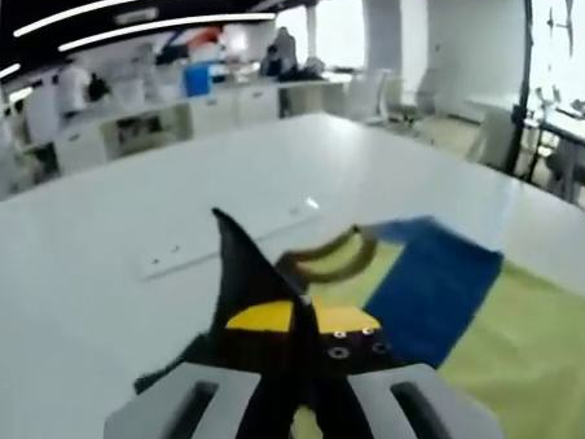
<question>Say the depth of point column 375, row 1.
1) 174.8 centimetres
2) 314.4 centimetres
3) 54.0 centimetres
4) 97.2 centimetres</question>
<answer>2</answer>
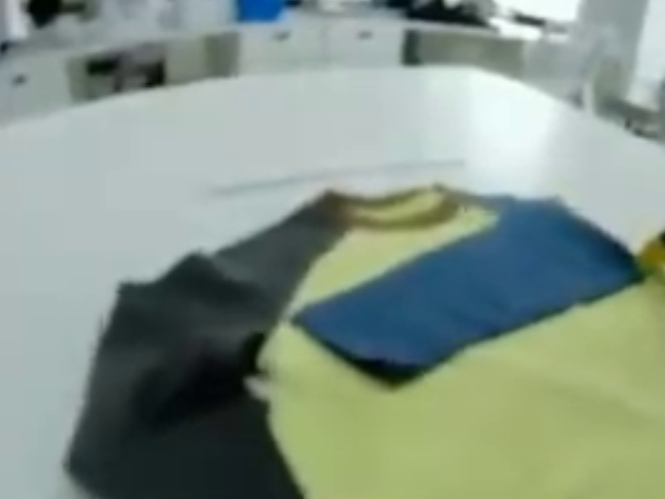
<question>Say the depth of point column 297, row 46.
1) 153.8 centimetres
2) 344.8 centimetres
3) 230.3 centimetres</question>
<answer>3</answer>
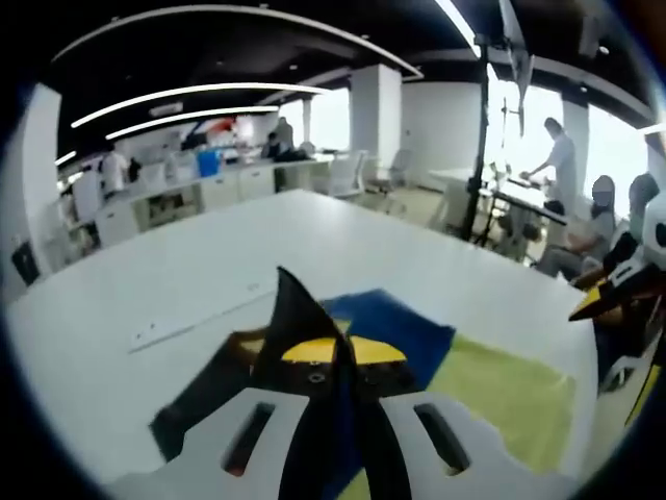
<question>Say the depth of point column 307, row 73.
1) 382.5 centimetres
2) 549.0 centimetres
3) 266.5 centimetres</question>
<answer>1</answer>
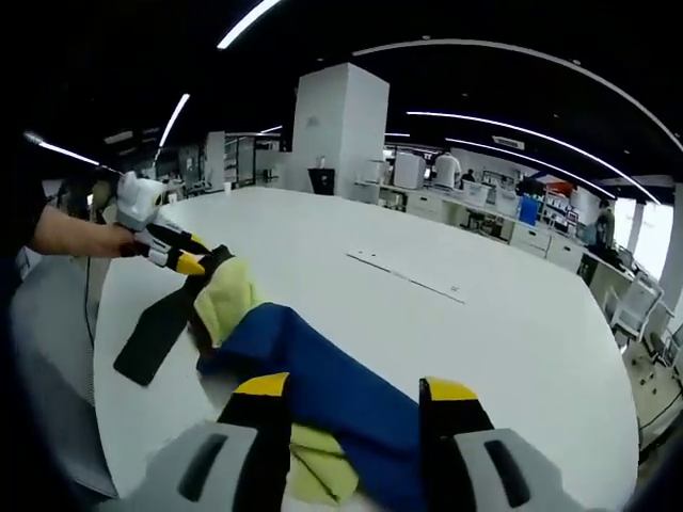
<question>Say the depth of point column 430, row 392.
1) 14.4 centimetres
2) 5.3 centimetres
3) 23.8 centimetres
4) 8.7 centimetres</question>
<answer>4</answer>
